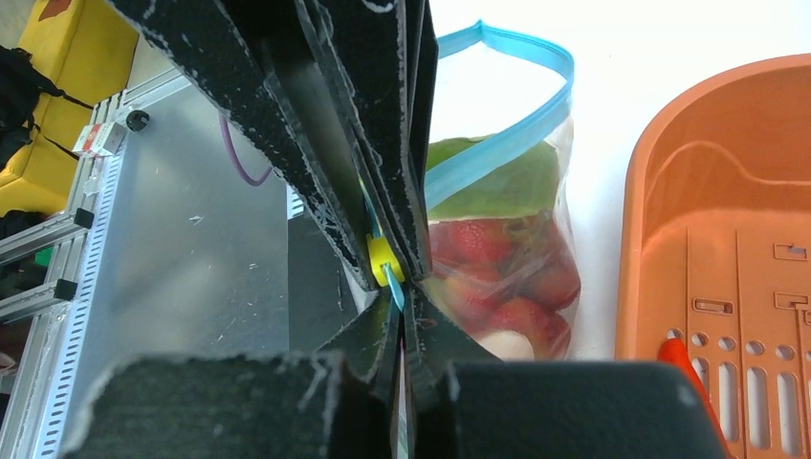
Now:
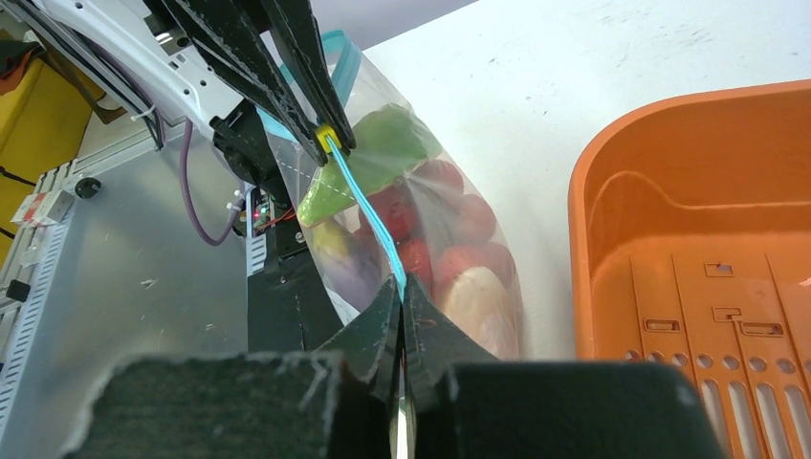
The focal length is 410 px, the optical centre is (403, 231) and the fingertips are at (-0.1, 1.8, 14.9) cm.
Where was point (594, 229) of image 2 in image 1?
[652, 198]
